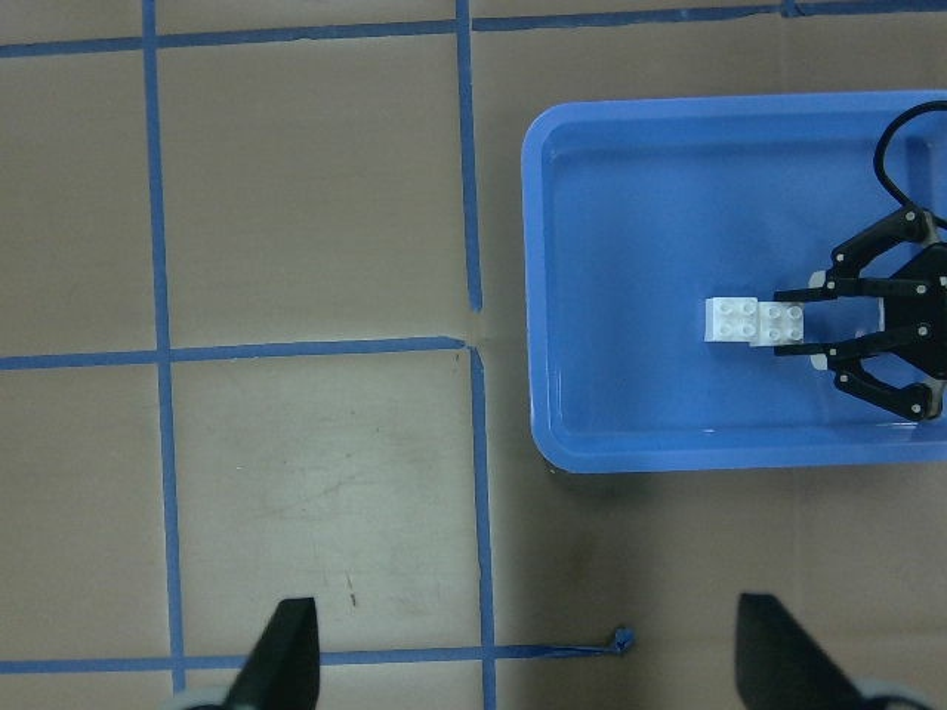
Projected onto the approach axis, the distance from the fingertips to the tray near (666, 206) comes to 0.373 m.
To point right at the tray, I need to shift 0.131 m to the right and 0.133 m up.
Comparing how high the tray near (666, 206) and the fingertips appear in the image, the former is higher.
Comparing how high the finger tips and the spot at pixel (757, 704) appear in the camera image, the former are higher.
